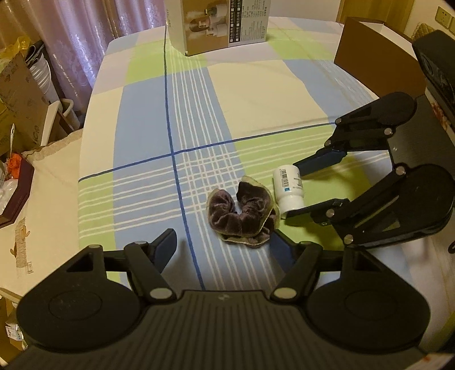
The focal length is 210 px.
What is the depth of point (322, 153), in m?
0.191
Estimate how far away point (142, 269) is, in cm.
7.3
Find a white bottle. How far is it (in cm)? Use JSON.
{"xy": [289, 189], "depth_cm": 18.8}
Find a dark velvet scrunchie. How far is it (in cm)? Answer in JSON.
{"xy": [241, 216], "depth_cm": 16.5}
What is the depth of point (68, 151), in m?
0.598
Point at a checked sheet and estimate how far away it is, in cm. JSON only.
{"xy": [256, 86], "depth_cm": 30.0}
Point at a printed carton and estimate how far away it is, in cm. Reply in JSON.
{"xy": [219, 25], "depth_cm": 31.4}
